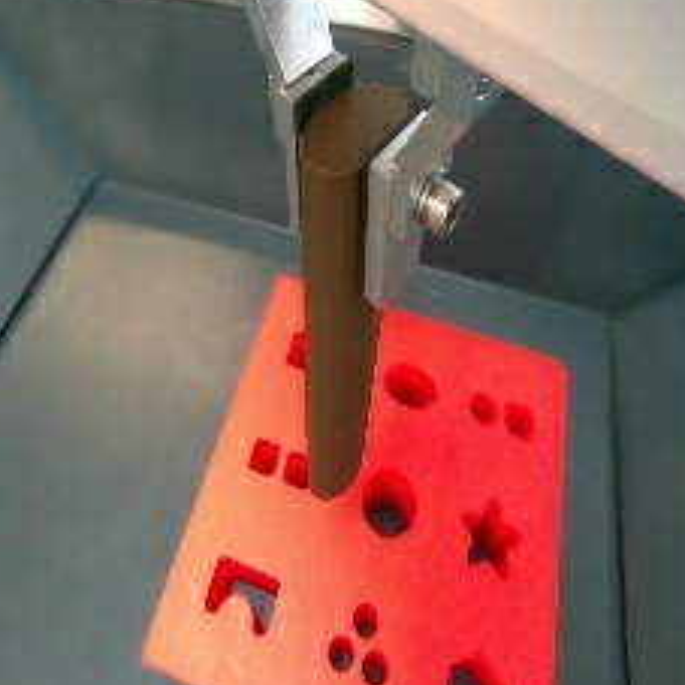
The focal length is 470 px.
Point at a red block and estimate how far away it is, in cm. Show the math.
Pixel: (423, 595)
Edges: (206, 480), (556, 583)
Size in the image = sqrt((556 - 206)^2 + (583 - 480)^2) = 365 px
Physical size: about 22.8 cm
Distance = focal length * physical size / size in the image = 470 * 22.8 / 365 = 29.4 cm
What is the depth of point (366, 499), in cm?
33.1
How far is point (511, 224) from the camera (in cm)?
41.4
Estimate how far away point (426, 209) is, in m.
0.112
